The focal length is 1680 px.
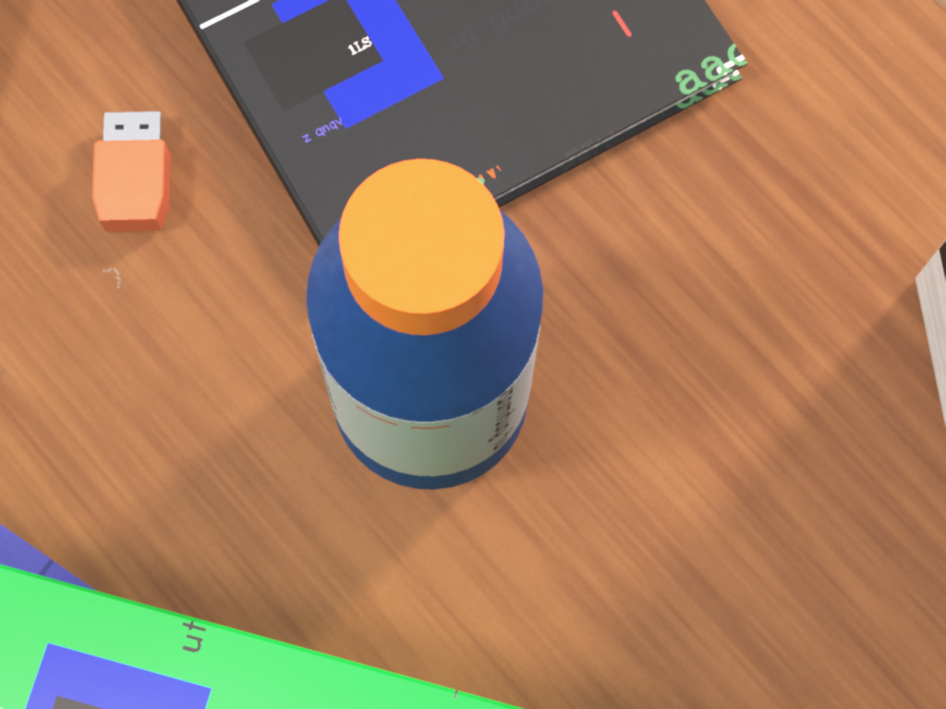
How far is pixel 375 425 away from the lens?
352 mm

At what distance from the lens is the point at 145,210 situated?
41.1cm

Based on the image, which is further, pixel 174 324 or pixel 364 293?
pixel 174 324

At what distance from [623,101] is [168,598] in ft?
0.543

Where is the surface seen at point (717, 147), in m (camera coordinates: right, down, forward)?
(0.062, -0.053, 0.428)

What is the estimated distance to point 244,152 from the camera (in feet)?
1.399

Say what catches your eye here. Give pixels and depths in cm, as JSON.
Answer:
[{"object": "bottle", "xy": [426, 324], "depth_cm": 30.7}]

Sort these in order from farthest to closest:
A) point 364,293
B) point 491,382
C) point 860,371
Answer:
point 860,371 > point 491,382 > point 364,293

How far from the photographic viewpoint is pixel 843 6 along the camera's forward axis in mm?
440

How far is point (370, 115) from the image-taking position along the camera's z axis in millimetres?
419

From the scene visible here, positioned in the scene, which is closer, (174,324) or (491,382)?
(491,382)

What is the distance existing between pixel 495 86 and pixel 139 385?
0.380ft

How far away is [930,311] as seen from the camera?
40.8 centimetres

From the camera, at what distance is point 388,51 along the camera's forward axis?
425mm

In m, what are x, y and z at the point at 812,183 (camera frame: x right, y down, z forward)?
(0.086, -0.044, 0.425)

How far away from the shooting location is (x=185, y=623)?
0.335m

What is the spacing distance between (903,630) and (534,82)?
6.34 inches

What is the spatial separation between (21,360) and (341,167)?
91 millimetres
